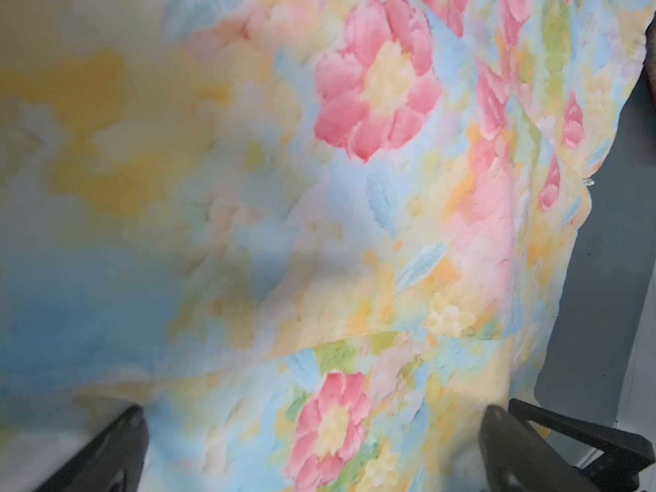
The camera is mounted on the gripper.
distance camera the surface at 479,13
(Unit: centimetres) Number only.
14
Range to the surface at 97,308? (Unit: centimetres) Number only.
8
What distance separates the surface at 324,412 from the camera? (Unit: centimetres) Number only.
14
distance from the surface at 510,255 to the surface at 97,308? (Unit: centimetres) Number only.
19
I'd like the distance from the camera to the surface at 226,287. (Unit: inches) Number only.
4
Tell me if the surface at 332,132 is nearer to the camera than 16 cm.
Yes
